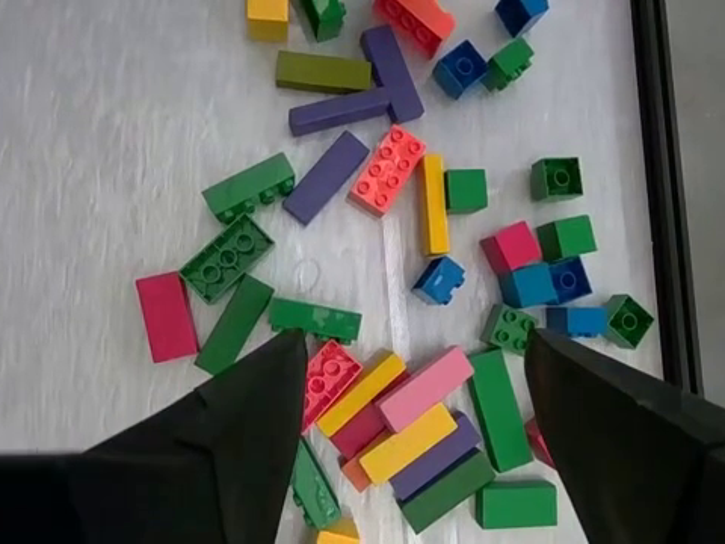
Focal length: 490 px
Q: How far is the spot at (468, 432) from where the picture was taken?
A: I'd say 37.7 centimetres.
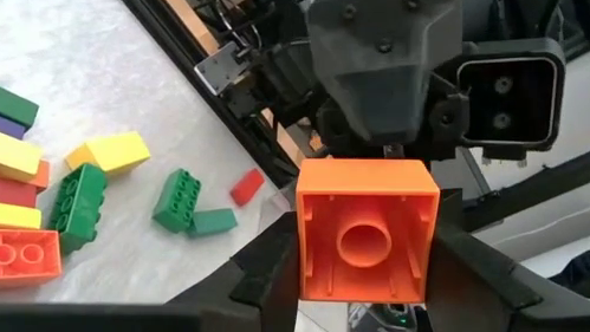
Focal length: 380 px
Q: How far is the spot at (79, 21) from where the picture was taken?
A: I'd say 44.7 centimetres.
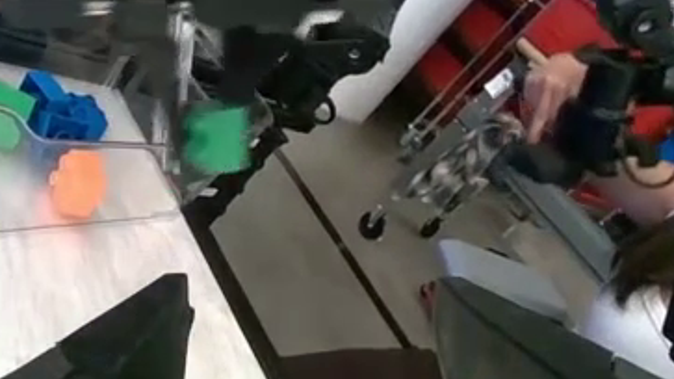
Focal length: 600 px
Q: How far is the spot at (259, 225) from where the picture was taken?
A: I'd say 206.0 centimetres.
